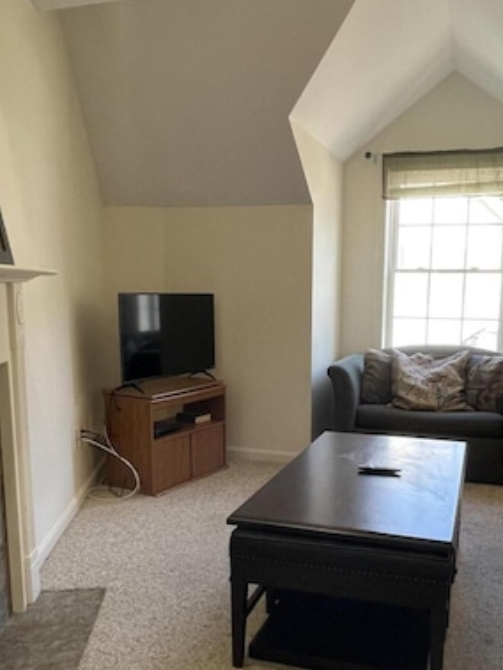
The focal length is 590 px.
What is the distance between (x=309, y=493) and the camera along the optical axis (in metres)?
2.09

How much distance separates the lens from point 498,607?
2196mm

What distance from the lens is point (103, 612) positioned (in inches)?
91.3

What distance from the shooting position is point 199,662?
195cm

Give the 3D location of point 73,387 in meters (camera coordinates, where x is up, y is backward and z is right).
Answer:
(-0.33, -3.53, -1.00)

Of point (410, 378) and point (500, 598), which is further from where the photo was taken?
point (410, 378)

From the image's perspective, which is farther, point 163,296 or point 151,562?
point 163,296

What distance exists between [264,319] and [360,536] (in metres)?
2.53

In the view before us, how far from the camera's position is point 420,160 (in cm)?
463

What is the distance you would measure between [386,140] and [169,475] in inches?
121

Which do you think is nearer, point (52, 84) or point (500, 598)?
point (500, 598)

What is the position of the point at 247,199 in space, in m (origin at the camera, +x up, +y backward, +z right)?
(0.87, -4.11, 0.00)

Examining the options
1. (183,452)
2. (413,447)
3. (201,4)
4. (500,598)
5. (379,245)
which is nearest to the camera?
(500,598)

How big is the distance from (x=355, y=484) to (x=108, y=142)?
8.86 ft

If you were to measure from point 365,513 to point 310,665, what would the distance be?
0.54 m

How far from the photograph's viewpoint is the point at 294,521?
1.84 meters

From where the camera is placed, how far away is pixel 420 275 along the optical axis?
4817mm

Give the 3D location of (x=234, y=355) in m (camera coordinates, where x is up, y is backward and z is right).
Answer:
(-0.18, -4.28, -0.10)

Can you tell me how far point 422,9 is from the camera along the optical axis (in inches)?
140

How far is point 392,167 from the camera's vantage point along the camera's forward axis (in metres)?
4.72

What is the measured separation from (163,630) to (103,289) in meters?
2.44

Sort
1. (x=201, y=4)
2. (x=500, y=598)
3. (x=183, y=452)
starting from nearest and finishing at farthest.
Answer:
(x=500, y=598), (x=201, y=4), (x=183, y=452)

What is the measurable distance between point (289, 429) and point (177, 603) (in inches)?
77.4
